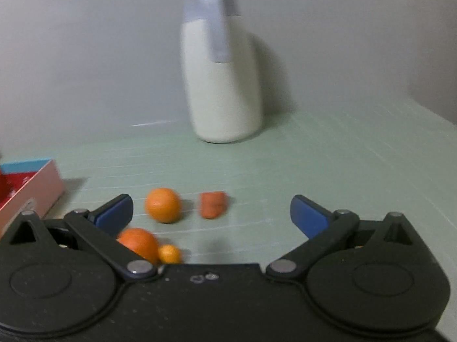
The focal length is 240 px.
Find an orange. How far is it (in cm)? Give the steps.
Location: (162, 205)
Edges: (144, 205), (181, 205)
Size in the image = 181 − 144 = 37 px
Actual size ≈ 3.9 cm
Depth = focal length × actual size ÷ size in the image = 240 × 3.9 ÷ 37 = 25.3 cm
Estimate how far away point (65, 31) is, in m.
0.466
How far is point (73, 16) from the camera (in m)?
0.453
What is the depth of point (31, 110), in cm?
53.9
